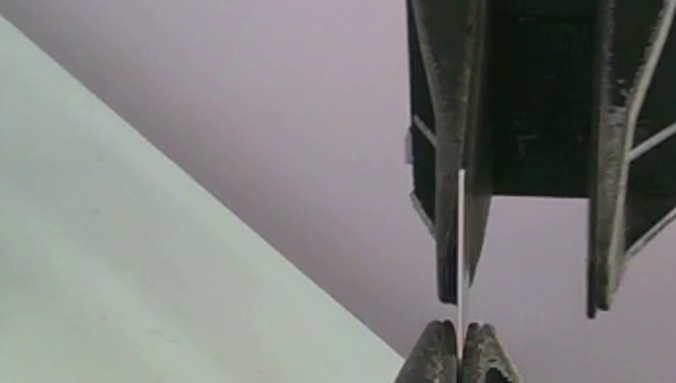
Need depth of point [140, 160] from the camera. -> 72.6cm from the camera.
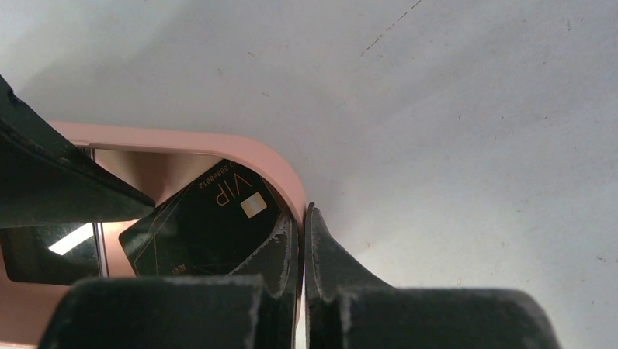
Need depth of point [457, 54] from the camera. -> 15.2cm from the camera.
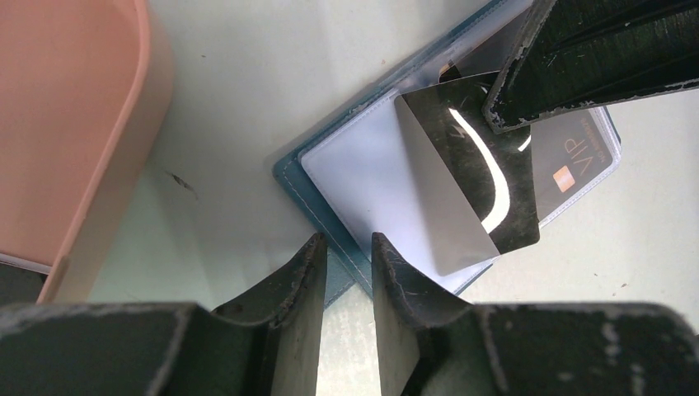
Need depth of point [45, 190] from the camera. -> 12.0cm from the camera.
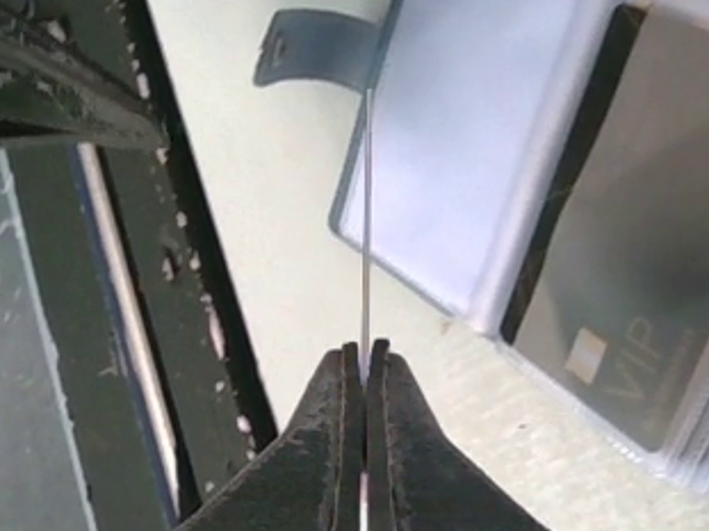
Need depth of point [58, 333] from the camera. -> 44.0cm from the camera.
